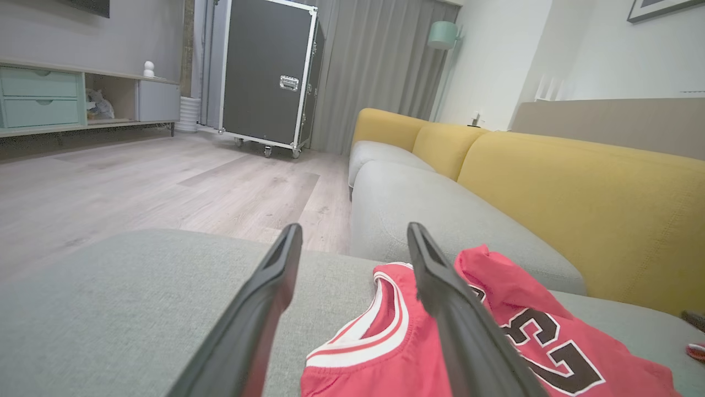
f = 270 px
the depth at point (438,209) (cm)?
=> 81 centimeters
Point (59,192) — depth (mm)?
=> 1102 millimeters
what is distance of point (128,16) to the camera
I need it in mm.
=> 2040 millimeters
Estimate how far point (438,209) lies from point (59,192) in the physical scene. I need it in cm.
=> 155 centimeters
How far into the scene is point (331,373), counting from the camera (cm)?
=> 21 centimeters
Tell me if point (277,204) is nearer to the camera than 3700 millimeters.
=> yep
